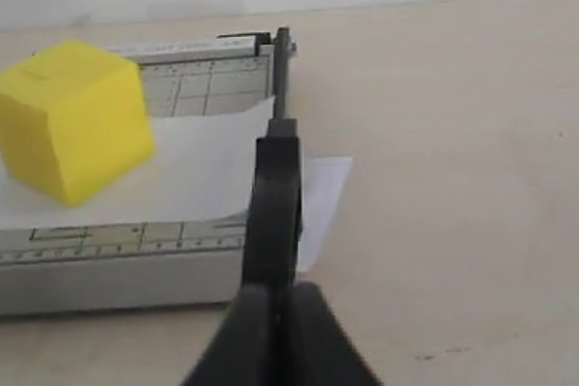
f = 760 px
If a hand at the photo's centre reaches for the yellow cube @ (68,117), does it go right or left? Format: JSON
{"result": "left"}
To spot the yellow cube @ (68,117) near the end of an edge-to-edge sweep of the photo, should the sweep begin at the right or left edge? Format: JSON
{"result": "right"}
